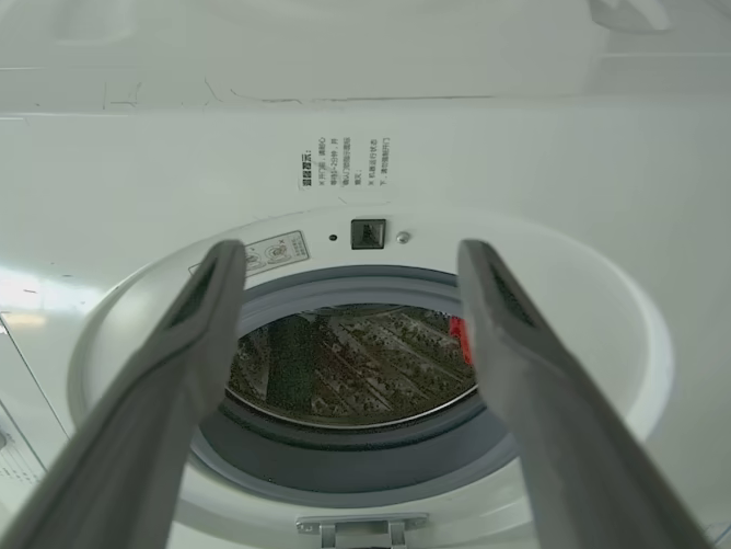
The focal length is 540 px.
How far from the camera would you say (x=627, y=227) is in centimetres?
32.9

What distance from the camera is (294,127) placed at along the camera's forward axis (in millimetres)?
267

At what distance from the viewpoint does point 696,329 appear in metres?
0.401

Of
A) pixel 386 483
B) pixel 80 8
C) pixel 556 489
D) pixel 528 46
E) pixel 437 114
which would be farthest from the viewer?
pixel 386 483

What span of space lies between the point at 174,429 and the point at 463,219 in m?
0.278

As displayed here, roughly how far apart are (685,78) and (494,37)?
0.112m

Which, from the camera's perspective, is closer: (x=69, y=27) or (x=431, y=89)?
(x=431, y=89)

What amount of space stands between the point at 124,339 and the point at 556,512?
374mm

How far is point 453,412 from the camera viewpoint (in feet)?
2.059

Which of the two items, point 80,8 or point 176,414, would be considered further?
point 80,8

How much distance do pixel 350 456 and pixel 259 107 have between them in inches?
18.06

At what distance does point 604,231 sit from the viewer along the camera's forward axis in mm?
330

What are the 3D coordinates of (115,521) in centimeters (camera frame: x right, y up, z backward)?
(-2.9, -2.8, -6.3)

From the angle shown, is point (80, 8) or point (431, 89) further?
point (80, 8)

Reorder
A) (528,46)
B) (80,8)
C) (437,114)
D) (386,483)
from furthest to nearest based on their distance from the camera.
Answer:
1. (386,483)
2. (80,8)
3. (528,46)
4. (437,114)

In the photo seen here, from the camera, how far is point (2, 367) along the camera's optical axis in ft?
1.258

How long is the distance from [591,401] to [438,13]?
1.175ft

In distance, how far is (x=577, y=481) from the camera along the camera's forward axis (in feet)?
0.223

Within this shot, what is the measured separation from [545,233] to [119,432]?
301 mm

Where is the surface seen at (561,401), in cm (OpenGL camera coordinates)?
(2.7, -1.7, -7.6)

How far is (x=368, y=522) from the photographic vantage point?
0.622 metres

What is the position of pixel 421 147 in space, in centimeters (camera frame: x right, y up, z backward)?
(2.9, 6.7, -28.1)

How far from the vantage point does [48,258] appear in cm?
31.4
